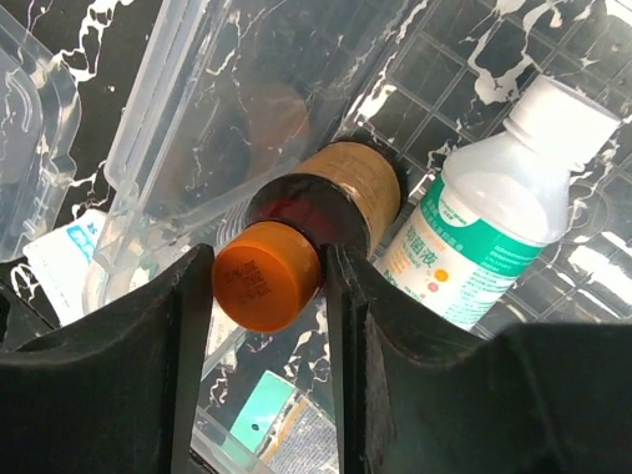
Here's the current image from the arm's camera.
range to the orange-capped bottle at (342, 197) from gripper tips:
33 mm.
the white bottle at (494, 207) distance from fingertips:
72 mm.
